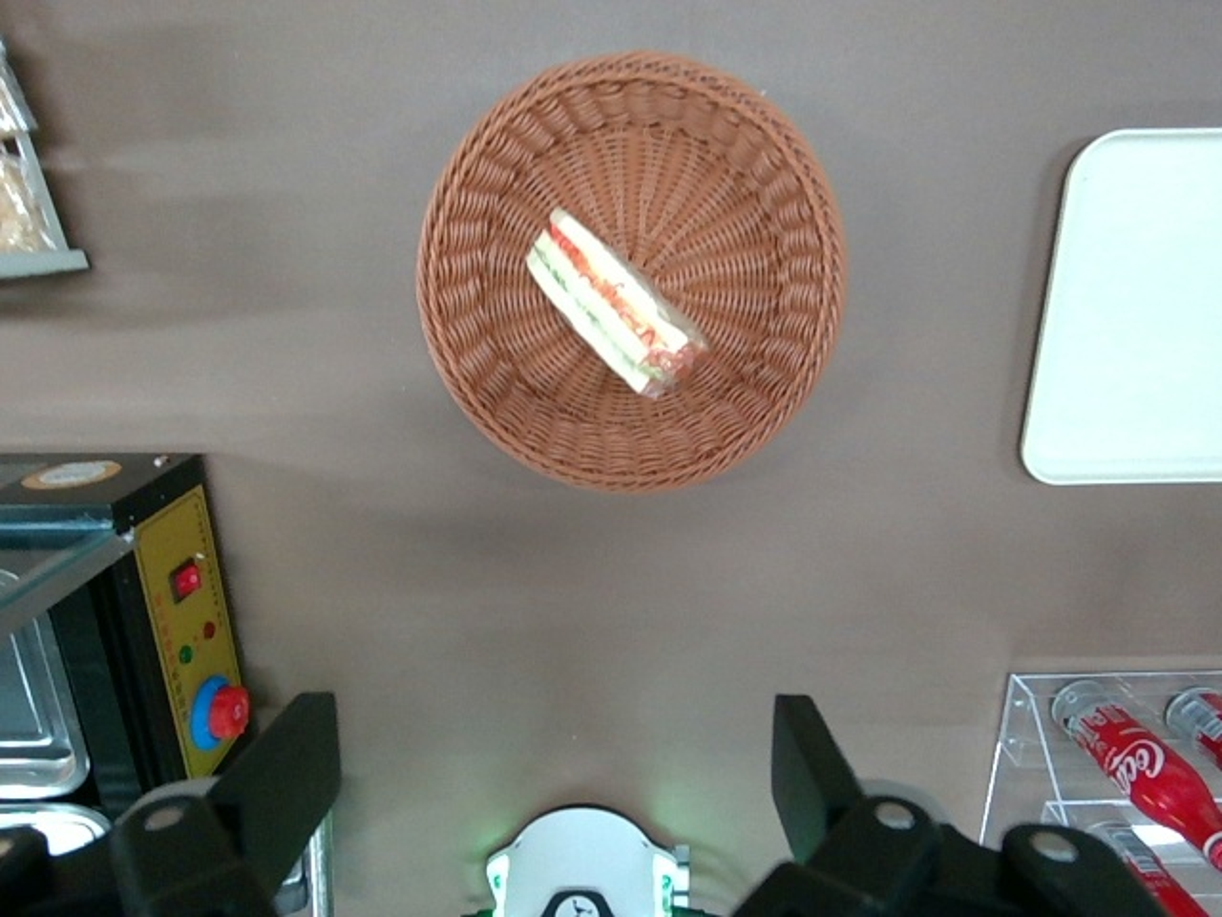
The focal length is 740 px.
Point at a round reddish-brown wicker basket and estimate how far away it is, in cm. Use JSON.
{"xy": [764, 363], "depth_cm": 56.3}
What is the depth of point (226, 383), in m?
0.584
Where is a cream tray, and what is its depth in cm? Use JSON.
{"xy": [1138, 308], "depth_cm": 57.4}
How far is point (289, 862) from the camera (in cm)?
12.7
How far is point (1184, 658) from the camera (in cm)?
67.6
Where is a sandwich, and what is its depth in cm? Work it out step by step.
Location: (615, 308)
Endpoints: (579, 335), (637, 273)
Apparent span = √((637 − 579)² + (335 − 273)²) = 85 px
Physical span ≈ 5.4 cm
Depth = focal length × physical span / apparent span = 740 × 5.4 / 85 = 47.0 cm
